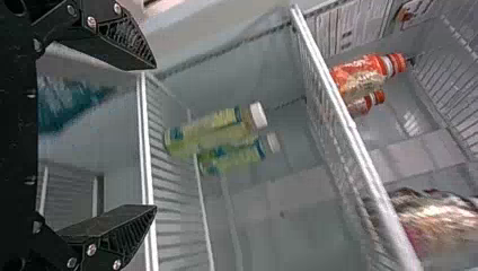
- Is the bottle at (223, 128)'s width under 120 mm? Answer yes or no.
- yes
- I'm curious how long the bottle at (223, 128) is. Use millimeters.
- 178 mm
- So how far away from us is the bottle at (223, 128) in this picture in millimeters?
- 400 mm
